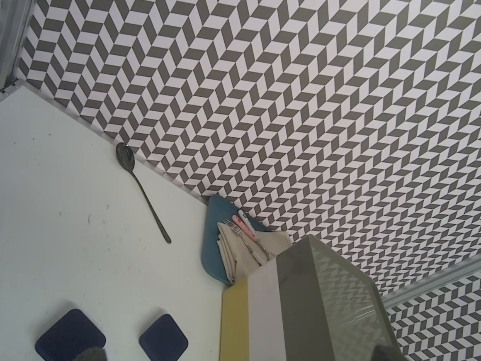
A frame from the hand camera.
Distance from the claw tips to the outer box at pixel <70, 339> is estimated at 12.3 inches.
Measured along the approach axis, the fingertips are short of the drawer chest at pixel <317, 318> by 7.5 inches.
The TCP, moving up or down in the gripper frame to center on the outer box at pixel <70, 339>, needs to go 7.9 inches down.
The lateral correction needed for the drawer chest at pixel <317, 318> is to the right.
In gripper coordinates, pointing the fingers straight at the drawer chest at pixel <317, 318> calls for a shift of 4.6 inches to the right and 8.0 inches down.
